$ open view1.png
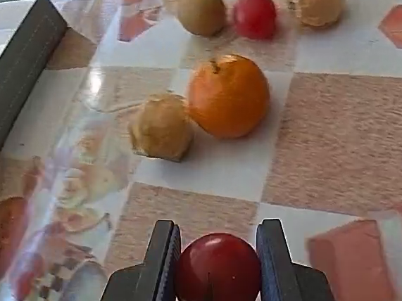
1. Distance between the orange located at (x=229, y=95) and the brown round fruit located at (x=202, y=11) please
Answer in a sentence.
The distance is about 66 mm.
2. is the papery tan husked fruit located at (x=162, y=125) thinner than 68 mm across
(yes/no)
Yes
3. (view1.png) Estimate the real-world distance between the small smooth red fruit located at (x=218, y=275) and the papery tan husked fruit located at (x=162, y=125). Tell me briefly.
Roughly 93 mm.
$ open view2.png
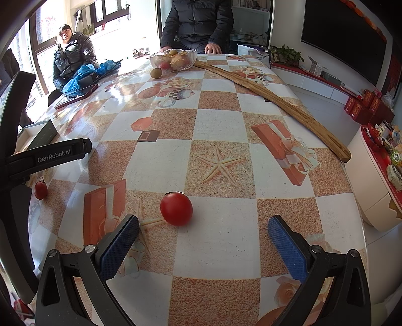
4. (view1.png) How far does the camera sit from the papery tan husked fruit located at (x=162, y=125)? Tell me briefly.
182 mm from the camera.
